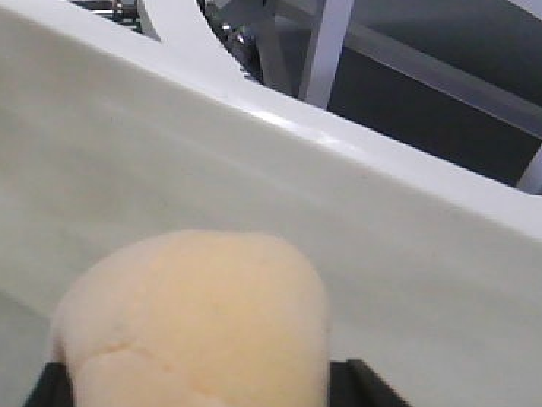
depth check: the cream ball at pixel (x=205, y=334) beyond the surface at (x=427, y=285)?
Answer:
Nope.
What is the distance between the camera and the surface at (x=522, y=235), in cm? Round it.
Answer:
18
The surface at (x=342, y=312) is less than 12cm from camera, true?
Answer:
Nope.
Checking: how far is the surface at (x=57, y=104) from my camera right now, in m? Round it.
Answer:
0.25
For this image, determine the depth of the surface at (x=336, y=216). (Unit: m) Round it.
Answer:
0.21
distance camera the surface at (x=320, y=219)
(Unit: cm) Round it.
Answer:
21
